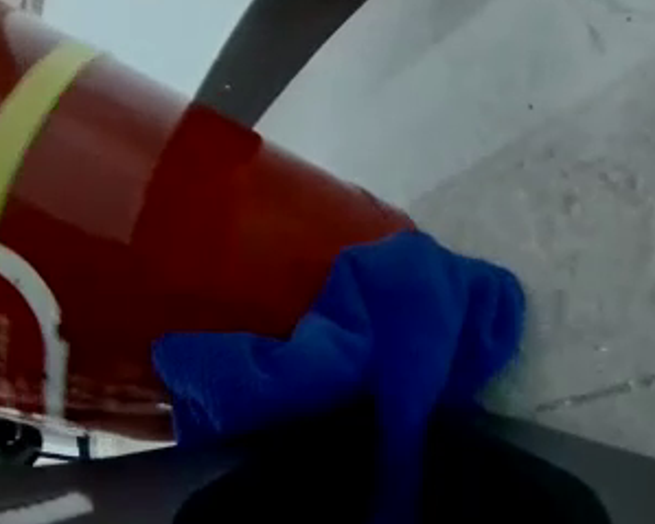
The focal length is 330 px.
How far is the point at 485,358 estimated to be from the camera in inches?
4.07

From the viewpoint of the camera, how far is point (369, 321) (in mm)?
105

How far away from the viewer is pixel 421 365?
9.9 centimetres

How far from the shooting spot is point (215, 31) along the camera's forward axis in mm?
338

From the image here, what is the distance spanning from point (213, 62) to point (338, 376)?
40.8 cm

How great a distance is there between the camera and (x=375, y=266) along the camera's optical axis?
10.7 centimetres

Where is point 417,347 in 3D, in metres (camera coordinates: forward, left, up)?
(0.100, -0.028, -0.027)

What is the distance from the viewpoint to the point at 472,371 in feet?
0.34

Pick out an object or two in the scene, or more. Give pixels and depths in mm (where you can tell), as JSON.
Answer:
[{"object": "red cylinder", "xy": [106, 244]}, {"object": "cloth", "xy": [377, 340], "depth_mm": 104}]

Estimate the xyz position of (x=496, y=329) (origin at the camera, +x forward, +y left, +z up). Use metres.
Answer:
(0.104, -0.058, -0.025)

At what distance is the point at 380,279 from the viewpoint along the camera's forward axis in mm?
106

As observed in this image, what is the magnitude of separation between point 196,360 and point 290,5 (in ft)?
1.16

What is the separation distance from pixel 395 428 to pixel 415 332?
3.1cm

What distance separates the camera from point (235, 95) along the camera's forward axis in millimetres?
400
